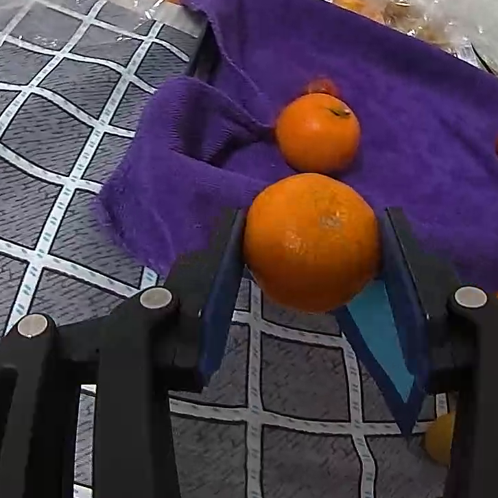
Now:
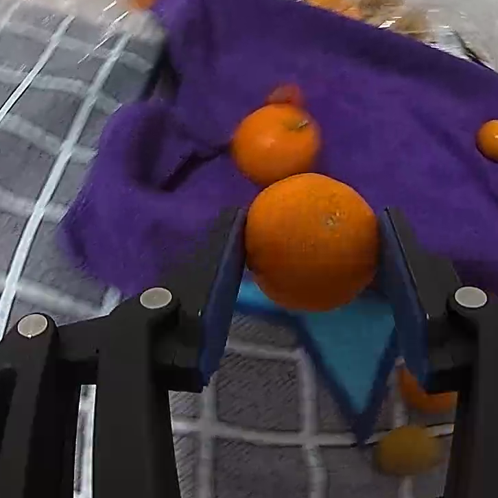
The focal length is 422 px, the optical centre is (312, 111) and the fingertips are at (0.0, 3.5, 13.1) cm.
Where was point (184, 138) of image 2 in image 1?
[228, 119]
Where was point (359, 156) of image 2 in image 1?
[389, 154]
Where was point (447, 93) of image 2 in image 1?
[468, 101]
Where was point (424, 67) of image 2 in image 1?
[447, 75]
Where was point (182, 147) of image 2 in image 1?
[226, 127]
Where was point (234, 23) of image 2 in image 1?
[267, 19]
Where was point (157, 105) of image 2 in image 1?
[200, 85]
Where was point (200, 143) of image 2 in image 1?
[242, 126]
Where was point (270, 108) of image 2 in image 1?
[312, 96]
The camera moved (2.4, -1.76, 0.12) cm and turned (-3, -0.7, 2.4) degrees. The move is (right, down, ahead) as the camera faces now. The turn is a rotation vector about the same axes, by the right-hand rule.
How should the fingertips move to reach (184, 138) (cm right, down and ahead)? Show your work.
Match in image 1: (228, 119)
Lens distortion: small
Without the rotation = (228, 119) rotated by (3, 0.7, -2.4) degrees = (233, 100)
Parallax in x = 233 - 184 = 49 px
Pixels from centre = 233 - 312 = -79 px
Depth = (focal length * move right - pixels from centre * move ahead) / parallax = (422 * 2.4 - (-79) * 0.12) / 49 = (1012.8 - (-9.48)) / 49 = 1022.28 / 49 = 20.9 cm
Right of the camera ≈ -6.5 cm
Down from the camera ≈ 1.4 cm
Offset = (right, down, depth) - fingertips = (-6.5, 1.4, 20.9) - (0.0, 3.5, 13.1) = (-6.5, -2.1, 7.8) cm
Would closing now pinch that exact spot? no
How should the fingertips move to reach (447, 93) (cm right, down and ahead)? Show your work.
Match in image 1: (468, 101)
Lens distortion: too large to triangulate
Depth by eye ≈ 35.5 cm
Right of the camera ≈ 11.8 cm
Down from the camera ≈ -1.6 cm
Offset = (right, down, depth) - fingertips = (11.8, -1.6, 35.5) - (0.0, 3.5, 13.1) = (11.8, -5.1, 22.4) cm
Would closing now pinch that exact spot? no
